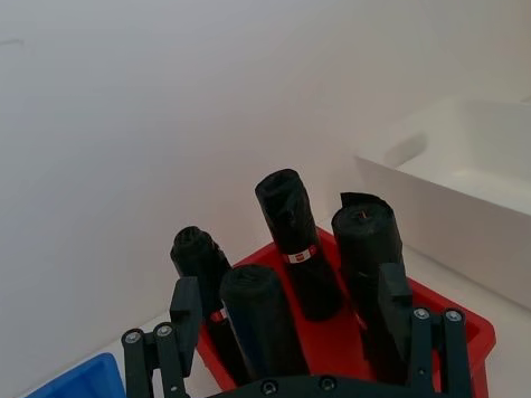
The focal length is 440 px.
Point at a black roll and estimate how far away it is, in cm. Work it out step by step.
Pixel: (283, 197)
Endpoints: (281, 253), (317, 239)
Span in the image = sqrt((317 - 281)^2 + (253 - 239)^2) = 39 px
Actual span ≈ 3.7 cm
Distance = focal length * actual span / span in the image = 440 * 3.7 / 39 = 41.7 cm
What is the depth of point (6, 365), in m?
0.464
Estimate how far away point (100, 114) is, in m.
0.468
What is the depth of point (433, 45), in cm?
67.8
